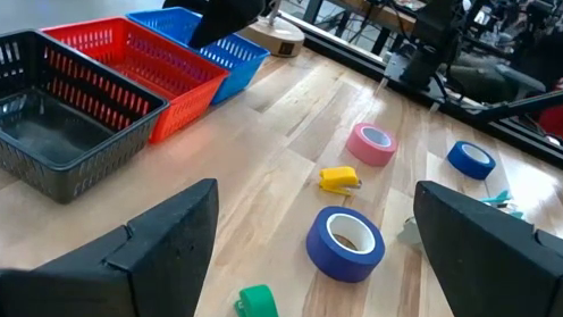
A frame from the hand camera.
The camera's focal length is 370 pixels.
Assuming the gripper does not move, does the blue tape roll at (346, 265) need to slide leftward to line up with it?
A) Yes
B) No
A)

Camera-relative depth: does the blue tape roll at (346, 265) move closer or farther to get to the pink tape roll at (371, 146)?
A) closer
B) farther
B)

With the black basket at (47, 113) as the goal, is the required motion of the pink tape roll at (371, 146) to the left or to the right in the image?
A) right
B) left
B)

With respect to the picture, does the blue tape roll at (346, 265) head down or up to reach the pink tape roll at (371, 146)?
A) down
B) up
B)

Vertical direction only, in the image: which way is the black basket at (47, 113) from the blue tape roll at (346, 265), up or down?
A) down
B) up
B)

